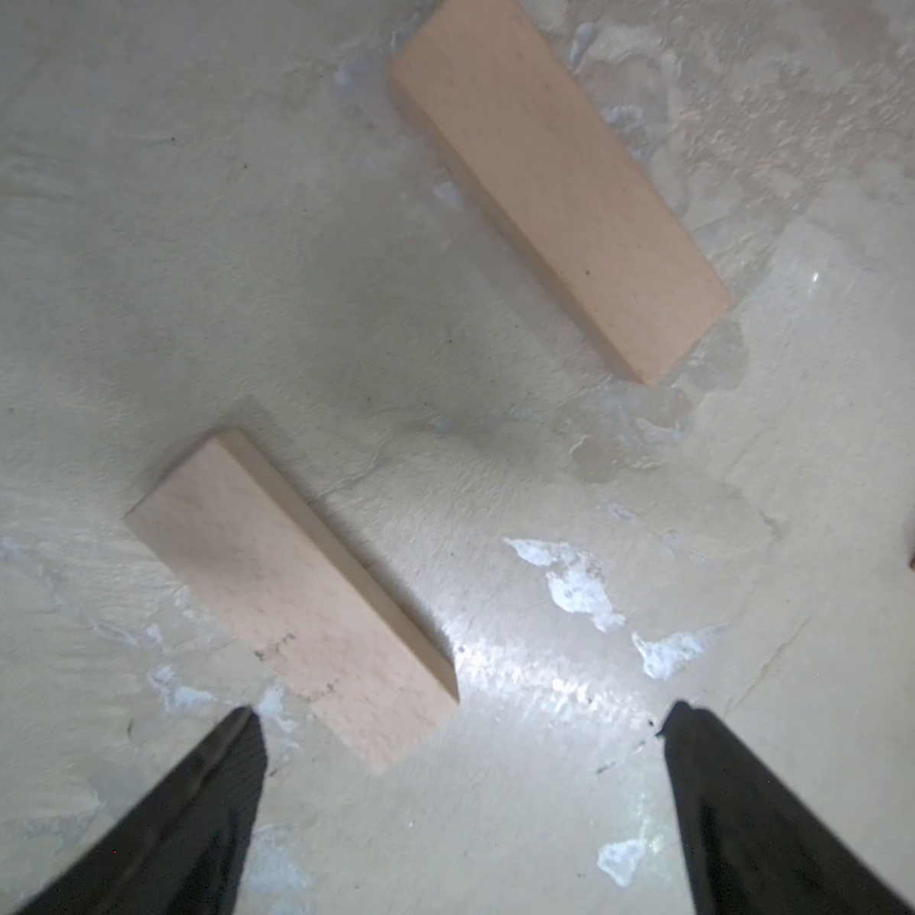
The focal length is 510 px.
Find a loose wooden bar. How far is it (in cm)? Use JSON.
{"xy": [290, 601], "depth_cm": 12.6}
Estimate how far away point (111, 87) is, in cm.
11.4
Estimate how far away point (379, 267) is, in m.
0.127
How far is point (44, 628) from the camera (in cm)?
13.3
